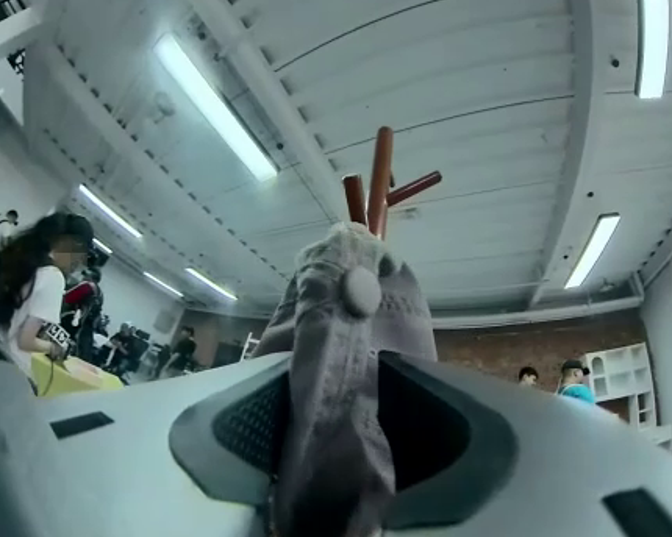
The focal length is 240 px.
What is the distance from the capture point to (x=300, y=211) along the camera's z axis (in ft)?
8.029

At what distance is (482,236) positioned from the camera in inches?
84.49

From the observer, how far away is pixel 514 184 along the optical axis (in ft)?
5.050

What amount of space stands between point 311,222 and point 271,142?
101.7 centimetres

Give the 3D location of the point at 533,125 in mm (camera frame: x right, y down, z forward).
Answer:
(1328, -903, 1098)

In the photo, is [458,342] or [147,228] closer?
[458,342]

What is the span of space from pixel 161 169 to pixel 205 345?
12.848ft

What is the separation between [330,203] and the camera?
193.9cm

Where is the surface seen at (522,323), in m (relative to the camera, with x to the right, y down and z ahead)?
(2.720, 0.911, 2.951)

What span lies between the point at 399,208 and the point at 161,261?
511.0cm

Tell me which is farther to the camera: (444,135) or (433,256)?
(433,256)

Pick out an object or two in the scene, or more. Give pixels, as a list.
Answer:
- cap (344, 345)

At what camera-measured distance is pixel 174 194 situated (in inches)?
104.72

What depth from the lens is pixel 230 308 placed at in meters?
4.898

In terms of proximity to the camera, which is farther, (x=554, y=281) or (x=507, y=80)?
(x=554, y=281)

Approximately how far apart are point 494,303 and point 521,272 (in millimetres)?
799

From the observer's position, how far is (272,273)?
13.028ft

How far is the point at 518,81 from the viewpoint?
0.908 meters
